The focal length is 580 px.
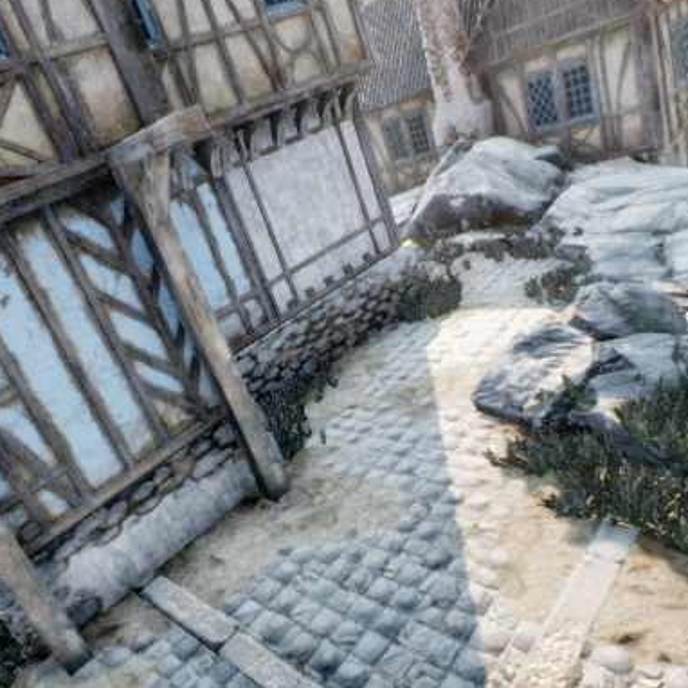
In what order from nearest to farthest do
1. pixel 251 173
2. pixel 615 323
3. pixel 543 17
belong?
1. pixel 615 323
2. pixel 251 173
3. pixel 543 17

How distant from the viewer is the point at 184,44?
6.94 metres

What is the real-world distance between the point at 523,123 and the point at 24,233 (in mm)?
14345

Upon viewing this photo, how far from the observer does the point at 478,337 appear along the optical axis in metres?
8.72

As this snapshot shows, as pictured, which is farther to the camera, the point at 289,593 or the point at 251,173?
the point at 251,173

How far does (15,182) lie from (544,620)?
547 centimetres

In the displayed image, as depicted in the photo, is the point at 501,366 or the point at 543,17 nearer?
the point at 501,366

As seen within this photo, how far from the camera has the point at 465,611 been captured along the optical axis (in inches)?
180

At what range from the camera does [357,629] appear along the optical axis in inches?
184

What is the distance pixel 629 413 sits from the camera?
542cm

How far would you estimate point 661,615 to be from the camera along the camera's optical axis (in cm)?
413

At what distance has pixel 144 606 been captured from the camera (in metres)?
5.63

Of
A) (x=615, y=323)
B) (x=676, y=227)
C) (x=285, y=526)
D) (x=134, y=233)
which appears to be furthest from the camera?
(x=676, y=227)

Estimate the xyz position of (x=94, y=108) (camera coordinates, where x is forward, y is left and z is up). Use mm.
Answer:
(5185, 2349, 2201)

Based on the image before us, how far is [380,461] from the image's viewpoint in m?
6.66

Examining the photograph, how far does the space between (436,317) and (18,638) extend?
24.0 ft

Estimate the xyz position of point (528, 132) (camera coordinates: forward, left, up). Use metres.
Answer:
(16.16, -4.85, 5.68)

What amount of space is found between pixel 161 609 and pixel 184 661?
716 mm

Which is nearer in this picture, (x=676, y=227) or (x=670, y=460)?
(x=670, y=460)

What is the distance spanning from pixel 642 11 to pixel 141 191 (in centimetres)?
1287

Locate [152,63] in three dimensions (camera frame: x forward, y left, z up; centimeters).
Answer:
(554, 191, 277)

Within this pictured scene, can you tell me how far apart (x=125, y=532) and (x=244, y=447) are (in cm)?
153

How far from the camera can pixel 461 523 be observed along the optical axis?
5.42 metres
